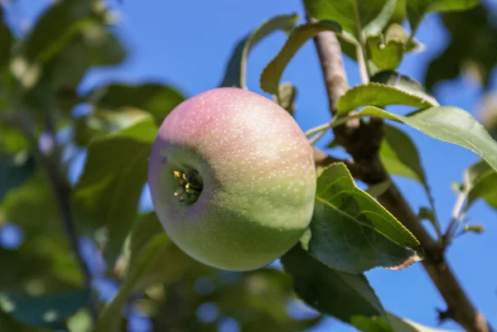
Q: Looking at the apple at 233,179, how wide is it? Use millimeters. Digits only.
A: 67
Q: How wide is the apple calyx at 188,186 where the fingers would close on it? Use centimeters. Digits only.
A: 1.2
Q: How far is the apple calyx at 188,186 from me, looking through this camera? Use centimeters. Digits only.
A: 34.5
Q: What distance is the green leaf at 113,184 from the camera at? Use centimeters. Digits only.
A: 48.9
